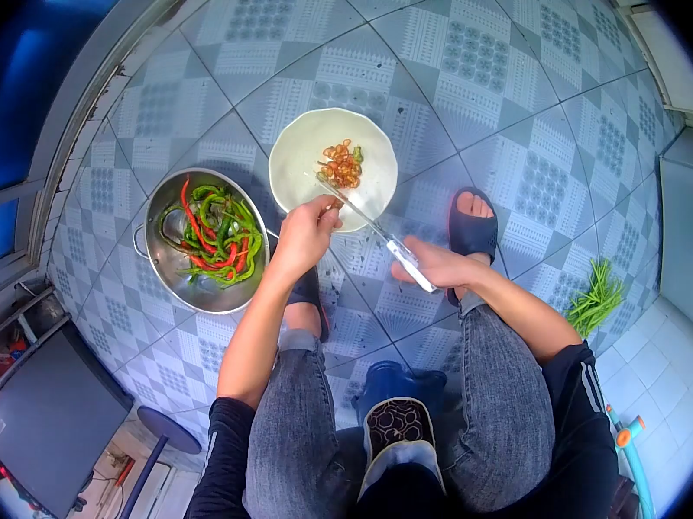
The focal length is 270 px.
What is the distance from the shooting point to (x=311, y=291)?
509mm

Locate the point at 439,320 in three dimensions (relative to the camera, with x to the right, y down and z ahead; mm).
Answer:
(211, 136, 566)

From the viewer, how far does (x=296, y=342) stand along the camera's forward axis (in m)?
0.416

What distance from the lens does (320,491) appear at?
181mm

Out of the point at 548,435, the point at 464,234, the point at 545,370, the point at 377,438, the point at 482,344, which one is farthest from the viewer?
the point at 464,234

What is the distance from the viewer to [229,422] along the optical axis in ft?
0.892

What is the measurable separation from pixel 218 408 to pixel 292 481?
0.164 meters

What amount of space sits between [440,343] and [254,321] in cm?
45.4

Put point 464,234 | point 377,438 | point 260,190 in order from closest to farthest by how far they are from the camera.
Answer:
point 377,438
point 464,234
point 260,190

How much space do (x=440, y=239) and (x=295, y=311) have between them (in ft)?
1.030

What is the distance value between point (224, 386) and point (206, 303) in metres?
0.266

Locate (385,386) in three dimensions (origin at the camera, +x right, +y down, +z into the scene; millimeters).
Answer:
(96, 308, 594)

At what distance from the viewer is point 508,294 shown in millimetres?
290

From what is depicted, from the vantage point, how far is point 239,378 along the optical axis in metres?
0.306

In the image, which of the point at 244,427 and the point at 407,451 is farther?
the point at 407,451

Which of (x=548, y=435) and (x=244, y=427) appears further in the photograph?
(x=244, y=427)

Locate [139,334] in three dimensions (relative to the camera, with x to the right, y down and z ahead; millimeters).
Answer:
(-695, 250, 671)

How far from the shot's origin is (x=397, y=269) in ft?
1.102

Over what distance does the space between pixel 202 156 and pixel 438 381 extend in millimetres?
752

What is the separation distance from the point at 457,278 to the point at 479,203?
20.2 centimetres

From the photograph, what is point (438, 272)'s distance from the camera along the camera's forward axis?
32.5 cm

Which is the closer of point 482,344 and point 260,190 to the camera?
point 482,344

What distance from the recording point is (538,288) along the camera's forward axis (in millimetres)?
525
